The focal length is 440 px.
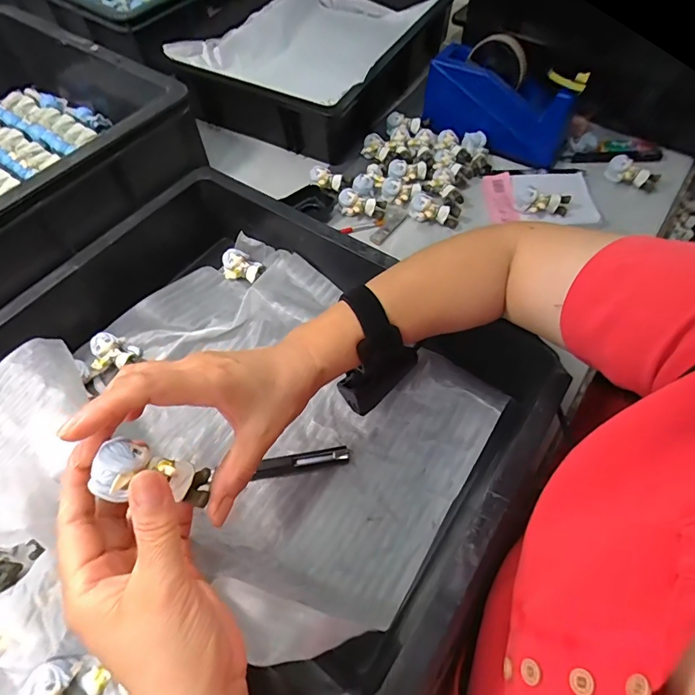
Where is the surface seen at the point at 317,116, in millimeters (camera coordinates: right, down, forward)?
(-39, -300, 568)

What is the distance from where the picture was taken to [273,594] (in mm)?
263

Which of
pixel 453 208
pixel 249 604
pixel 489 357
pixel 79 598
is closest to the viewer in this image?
pixel 79 598

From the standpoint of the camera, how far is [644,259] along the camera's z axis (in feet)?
0.856

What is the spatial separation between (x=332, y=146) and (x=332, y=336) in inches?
15.68

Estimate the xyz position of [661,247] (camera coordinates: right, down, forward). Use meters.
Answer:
(0.190, -0.060, 0.265)

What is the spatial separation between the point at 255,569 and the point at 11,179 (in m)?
0.599

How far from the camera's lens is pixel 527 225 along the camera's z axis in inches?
13.81

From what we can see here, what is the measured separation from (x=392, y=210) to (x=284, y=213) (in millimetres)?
172

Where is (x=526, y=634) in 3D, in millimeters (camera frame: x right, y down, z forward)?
(101, 162, 248)

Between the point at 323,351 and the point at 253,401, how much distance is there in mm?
67

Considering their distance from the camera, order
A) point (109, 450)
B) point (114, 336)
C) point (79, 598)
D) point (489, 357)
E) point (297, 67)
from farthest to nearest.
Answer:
point (297, 67) → point (114, 336) → point (489, 357) → point (109, 450) → point (79, 598)

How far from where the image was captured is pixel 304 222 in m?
0.463

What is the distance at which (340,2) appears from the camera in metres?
0.735

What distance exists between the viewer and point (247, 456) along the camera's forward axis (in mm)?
264

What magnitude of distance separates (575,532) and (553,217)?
0.411 m

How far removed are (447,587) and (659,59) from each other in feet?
2.143

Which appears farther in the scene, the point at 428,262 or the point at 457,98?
the point at 457,98

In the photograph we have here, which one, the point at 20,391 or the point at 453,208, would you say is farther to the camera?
the point at 453,208

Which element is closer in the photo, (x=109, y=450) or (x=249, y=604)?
(x=109, y=450)

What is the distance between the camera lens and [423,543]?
0.369 metres

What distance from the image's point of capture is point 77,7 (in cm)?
64.4

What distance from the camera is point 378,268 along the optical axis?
1.432ft
